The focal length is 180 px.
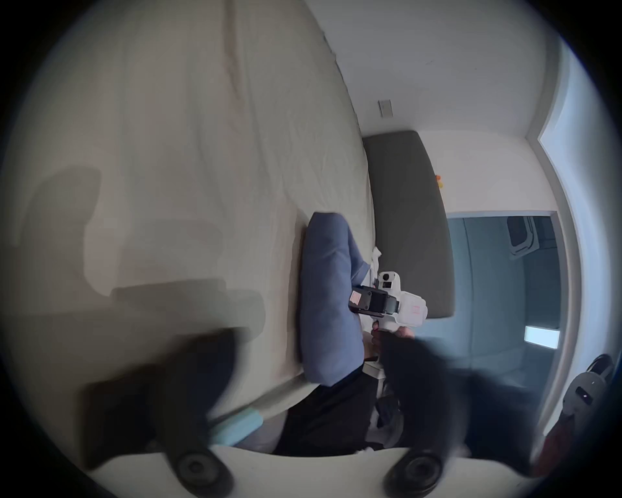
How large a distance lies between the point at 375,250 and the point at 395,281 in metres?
0.627

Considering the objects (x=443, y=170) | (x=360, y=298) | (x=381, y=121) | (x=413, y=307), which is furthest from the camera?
(x=381, y=121)

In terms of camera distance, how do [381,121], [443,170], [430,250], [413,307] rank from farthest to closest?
1. [381,121]
2. [443,170]
3. [430,250]
4. [413,307]

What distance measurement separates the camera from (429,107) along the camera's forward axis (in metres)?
0.971

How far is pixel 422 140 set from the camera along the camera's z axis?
47.56 inches

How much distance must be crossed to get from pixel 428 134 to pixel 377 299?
1.692 m

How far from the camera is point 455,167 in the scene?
3.419 feet

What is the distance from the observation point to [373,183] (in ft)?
4.019

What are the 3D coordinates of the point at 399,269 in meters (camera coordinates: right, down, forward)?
(0.518, 0.117, 1.003)

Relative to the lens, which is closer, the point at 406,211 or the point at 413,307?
the point at 413,307

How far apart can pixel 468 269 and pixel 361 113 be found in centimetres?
399.2

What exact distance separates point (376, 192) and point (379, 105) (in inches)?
28.75

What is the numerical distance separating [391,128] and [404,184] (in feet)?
2.000

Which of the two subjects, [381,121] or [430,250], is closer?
[430,250]

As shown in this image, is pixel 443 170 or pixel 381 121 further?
pixel 381 121

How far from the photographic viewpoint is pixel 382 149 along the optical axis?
127.5 cm

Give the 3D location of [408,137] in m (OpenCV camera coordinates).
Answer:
(0.810, -0.927, 1.206)

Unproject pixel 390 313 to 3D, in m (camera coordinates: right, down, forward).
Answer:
(0.145, 0.116, 0.306)

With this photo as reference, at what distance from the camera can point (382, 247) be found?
108.2 cm

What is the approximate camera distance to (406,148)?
119.0cm

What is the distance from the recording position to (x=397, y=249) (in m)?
1.039

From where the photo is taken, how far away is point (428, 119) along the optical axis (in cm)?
108.4

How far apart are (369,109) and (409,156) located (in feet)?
1.589
